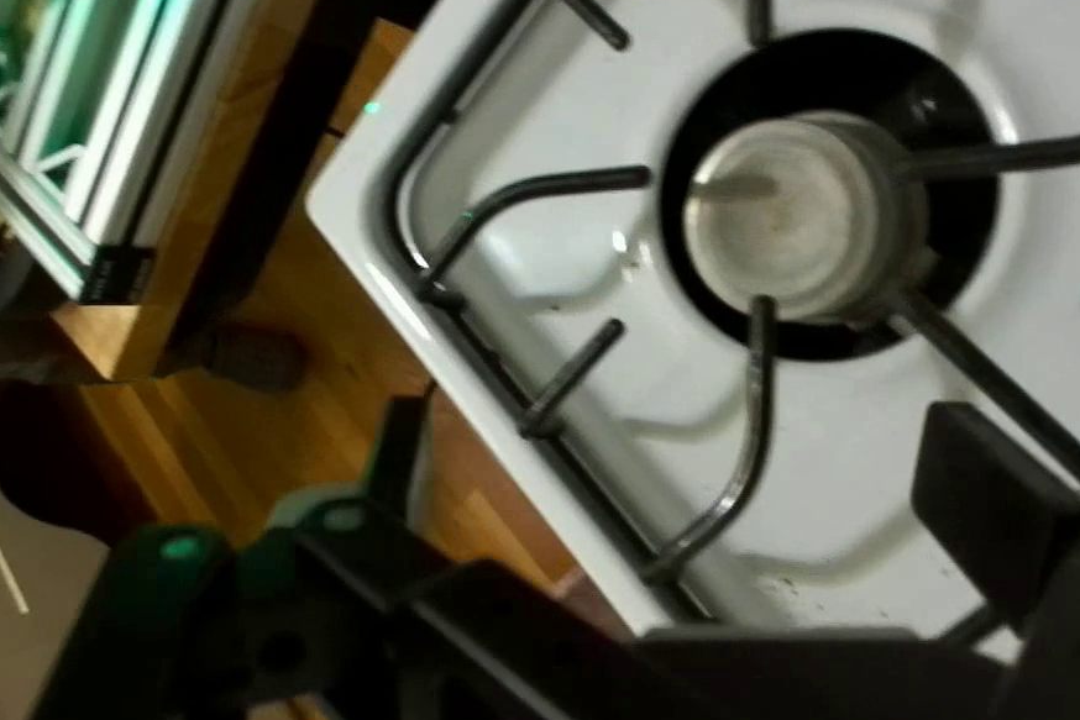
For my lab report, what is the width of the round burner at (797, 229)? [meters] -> roughly 0.100 meters
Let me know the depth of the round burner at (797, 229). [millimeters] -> roughly 270 millimeters
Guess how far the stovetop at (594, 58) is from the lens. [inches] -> roughly 12.6 inches
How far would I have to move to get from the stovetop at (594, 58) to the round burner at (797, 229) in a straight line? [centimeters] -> roughly 9.9 centimeters
